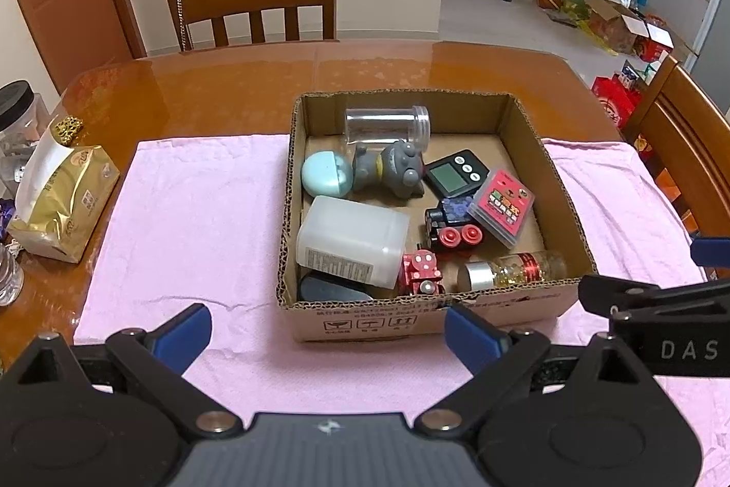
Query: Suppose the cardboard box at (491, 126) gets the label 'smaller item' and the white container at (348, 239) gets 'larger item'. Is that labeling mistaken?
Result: Yes.
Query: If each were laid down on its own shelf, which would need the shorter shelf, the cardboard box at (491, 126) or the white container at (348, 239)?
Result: The white container.
